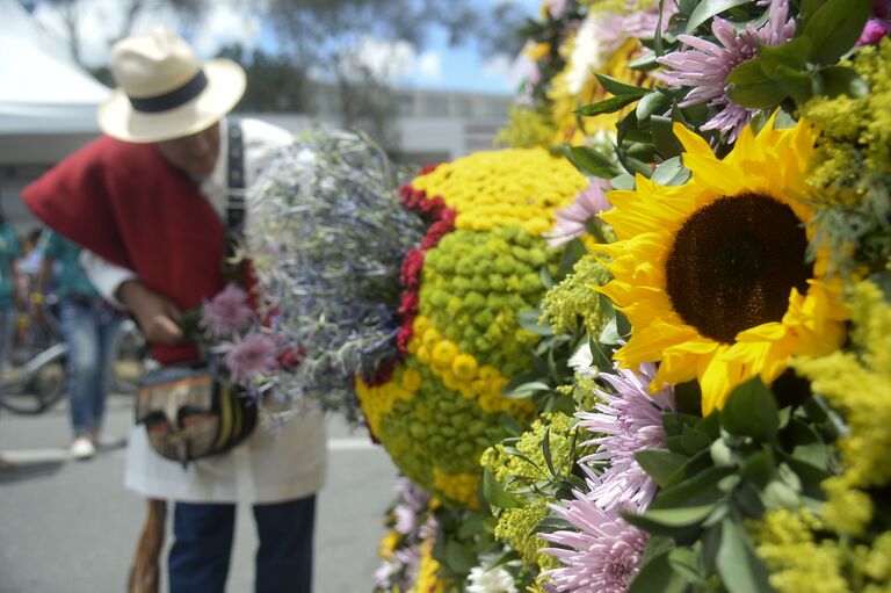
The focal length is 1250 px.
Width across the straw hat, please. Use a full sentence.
From the image, the width of the straw hat is estimated at 0.27 metres.
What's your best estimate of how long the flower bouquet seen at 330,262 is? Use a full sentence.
The object referred to as the flower bouquet seen at 330,262 is roughly 0.42 metres long.
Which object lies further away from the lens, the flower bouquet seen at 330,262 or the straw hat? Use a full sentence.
Ranking the flower bouquet seen at 330,262 and the straw hat by depth, the farther comes out as the straw hat.
